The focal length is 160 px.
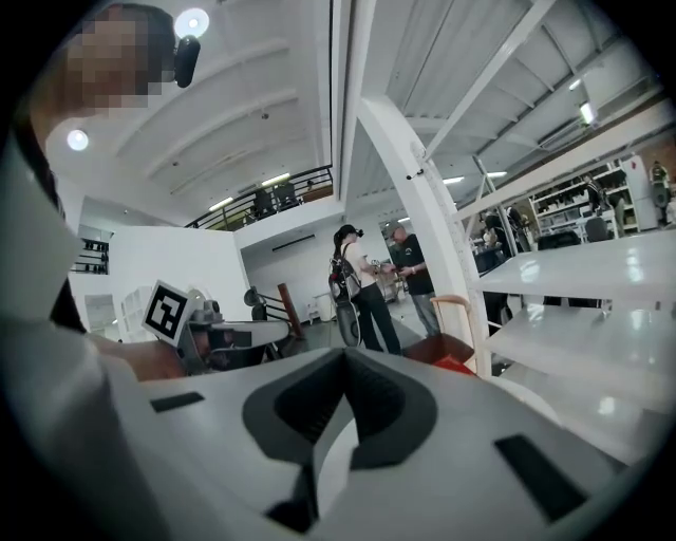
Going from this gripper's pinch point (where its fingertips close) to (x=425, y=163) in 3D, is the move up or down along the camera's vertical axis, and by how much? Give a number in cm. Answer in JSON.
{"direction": "up", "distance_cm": 72.5}

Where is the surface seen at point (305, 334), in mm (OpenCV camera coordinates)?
(-909, 1543, 3512)

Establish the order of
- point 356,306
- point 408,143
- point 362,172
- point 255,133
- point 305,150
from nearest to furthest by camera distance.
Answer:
point 408,143 < point 356,306 < point 362,172 < point 255,133 < point 305,150

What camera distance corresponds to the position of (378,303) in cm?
147.5

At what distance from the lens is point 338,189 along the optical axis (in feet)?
9.803

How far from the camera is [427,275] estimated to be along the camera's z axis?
5.125 feet

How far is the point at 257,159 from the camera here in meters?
4.485

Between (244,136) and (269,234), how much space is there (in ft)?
11.271

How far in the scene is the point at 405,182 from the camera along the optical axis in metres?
0.962

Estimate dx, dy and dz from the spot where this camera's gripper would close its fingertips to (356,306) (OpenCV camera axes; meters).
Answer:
(0.122, 0.318, 1.402)

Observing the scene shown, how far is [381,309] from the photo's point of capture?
148.0cm

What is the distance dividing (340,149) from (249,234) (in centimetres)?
256.6

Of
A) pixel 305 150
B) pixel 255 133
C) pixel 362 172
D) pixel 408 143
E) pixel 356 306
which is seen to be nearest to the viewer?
pixel 408 143

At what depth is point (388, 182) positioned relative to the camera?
126.84 inches

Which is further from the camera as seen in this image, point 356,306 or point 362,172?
point 362,172

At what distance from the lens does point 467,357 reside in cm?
63.7

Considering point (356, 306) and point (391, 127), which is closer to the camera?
point (391, 127)

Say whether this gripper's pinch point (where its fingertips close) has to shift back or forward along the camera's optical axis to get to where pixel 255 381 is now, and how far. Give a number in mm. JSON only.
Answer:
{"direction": "back", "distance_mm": 50}

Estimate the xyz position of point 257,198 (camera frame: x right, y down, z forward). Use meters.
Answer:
(-2.223, -1.797, 3.553)

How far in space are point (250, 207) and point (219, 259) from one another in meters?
2.387

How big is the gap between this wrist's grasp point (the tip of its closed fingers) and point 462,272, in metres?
1.064

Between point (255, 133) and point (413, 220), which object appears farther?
point (255, 133)

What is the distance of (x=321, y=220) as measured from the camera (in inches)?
138.33

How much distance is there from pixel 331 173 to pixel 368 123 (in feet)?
9.509

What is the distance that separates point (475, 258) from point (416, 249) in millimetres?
687

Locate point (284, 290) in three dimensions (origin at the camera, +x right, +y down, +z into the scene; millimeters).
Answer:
(-1260, 451, 3207)

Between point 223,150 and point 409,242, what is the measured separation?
586.1 cm
